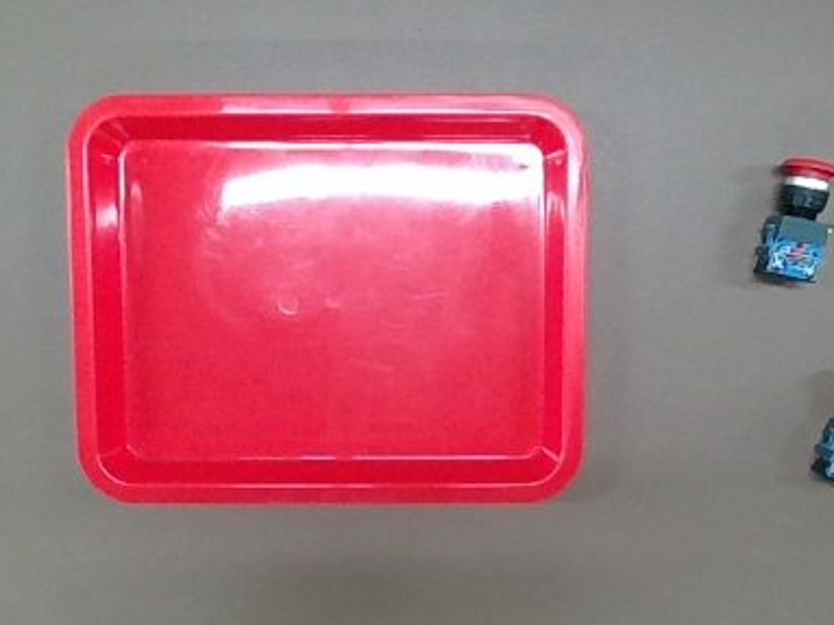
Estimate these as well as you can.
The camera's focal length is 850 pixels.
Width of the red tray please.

32.9 centimeters.

